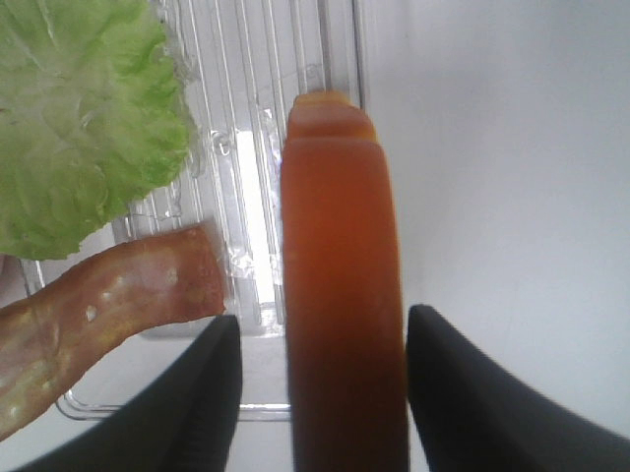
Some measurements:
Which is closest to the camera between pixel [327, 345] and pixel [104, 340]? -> pixel [327, 345]
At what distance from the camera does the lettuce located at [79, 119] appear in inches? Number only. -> 7.9
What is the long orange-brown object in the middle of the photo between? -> The two dark gripper fingers
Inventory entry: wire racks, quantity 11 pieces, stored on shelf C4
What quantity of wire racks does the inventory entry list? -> 11 pieces
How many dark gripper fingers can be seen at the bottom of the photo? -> Two
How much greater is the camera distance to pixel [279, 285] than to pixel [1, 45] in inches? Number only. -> 2.2
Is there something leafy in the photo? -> Yes, there is a leafy piece at the upper left.
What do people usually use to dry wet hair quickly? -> A hair dryer
